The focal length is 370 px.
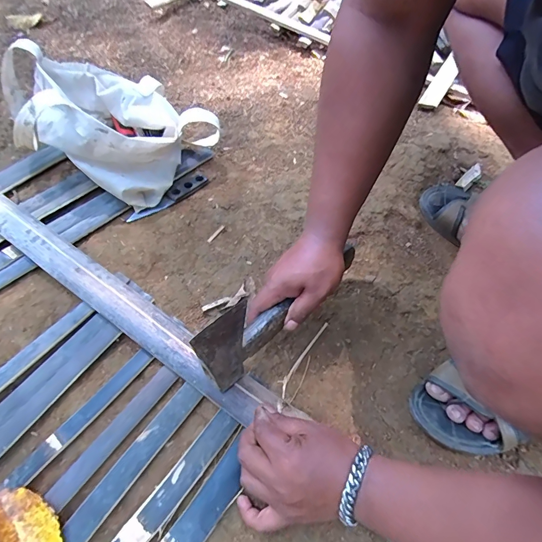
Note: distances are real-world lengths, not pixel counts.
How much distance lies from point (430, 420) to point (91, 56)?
0.99 meters

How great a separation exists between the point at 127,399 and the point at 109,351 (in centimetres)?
6.9

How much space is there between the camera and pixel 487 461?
423 millimetres

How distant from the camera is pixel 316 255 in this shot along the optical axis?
1.354 feet

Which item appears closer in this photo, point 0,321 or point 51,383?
point 51,383

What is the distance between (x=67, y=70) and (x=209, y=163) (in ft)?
0.86

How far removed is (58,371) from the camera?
16.82 inches

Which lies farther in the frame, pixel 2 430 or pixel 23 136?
pixel 23 136

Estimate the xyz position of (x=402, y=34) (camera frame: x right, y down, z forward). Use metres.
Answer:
(0.112, -0.203, 0.321)

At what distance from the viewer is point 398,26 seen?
12.48 inches

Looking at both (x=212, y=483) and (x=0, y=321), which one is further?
(x=0, y=321)

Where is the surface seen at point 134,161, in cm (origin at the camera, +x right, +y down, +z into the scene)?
(-20.7, -16.6, 55.6)

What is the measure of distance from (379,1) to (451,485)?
1.244ft

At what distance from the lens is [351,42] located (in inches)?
12.78

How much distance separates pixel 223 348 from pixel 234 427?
112 millimetres

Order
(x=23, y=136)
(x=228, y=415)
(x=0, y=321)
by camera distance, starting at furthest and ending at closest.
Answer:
(x=23, y=136) → (x=0, y=321) → (x=228, y=415)

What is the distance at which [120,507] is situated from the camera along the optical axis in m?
0.36

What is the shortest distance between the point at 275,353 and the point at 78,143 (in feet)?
1.33

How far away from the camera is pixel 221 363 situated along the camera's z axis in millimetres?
375

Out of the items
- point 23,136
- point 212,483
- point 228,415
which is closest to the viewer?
point 212,483

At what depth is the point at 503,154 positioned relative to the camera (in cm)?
72.7

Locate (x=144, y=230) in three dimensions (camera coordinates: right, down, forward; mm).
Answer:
(-200, -63, 574)

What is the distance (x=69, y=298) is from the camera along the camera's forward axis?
50.2cm
